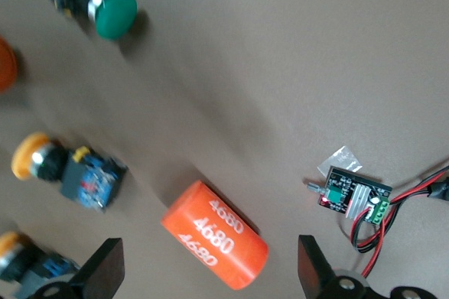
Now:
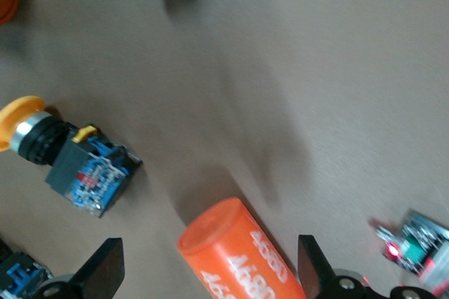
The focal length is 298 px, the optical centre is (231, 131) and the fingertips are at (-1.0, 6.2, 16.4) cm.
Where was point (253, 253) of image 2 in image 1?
[213, 216]
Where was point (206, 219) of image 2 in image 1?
[179, 199]
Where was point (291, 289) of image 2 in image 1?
[247, 237]
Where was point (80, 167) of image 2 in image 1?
[81, 177]
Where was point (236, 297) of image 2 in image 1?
[206, 248]
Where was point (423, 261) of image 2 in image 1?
[345, 201]
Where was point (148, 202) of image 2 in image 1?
[137, 196]
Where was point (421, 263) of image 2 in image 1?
[344, 203]
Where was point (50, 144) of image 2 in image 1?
[57, 165]
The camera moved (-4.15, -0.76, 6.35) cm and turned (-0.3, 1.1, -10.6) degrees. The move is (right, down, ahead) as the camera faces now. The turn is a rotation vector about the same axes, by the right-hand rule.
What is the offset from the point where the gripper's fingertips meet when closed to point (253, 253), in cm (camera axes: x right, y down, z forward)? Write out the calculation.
Same point in image 1: (213, 216)
Lens distortion: small
Corrected for the turn = (213, 216) rotated by (0.3, -1.1, 10.6) degrees = (192, 209)
Disparity in x = 192 - 253 = -61 px
Pixels from centre = 192 - 231 = -39 px
Depth = (focal length * move right - pixels from centre * move ahead) / disparity = (298 * (-4.15) - (-39) * 6.35) / (-61) = (-1236.7 - (-247.65)) / (-61) = -989.05 / (-61) = 16.2 cm
Right of the camera = (x - centre x) * depth / focal length = (253 - 231) * 16.2 / 298 = 1.2 cm
Down from the camera = (y - centre y) * depth / focal length = (253 - 131) * 16.2 / 298 = 6.6 cm
Offset = (right, down, depth) - fingertips = (1.2, 6.6, 16.2) - (-1.0, 6.2, 16.4) = (2.2, 0.4, -0.2) cm
Between the fingers? maybe
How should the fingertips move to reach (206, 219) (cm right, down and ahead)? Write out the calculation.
Same point in image 1: (179, 199)
Lens distortion: small
Corrected for the turn = (179, 199) rotated by (0.3, -1.1, 10.6) degrees = (162, 186)
Disparity in x = 162 - 206 = -44 px
Pixels from centre = 162 - 231 = -69 px
Depth = (focal length * move right - pixels from centre * move ahead) / disparity = (298 * (-4.15) - (-69) * 6.35) / (-44) = (-1236.7 - (-438.15)) / (-44) = -798.55 / (-44) = 18.1 cm
Right of the camera = (x - centre x) * depth / focal length = (206 - 231) * 18.1 / 298 = -1.5 cm
Down from the camera = (y - centre y) * depth / focal length = (219 - 131) * 18.1 / 298 = 5.3 cm
Offset = (right, down, depth) - fingertips = (-1.5, 5.3, 18.1) - (-1.0, 6.2, 16.4) = (-0.5, -0.9, 1.7) cm
Between the fingers? no
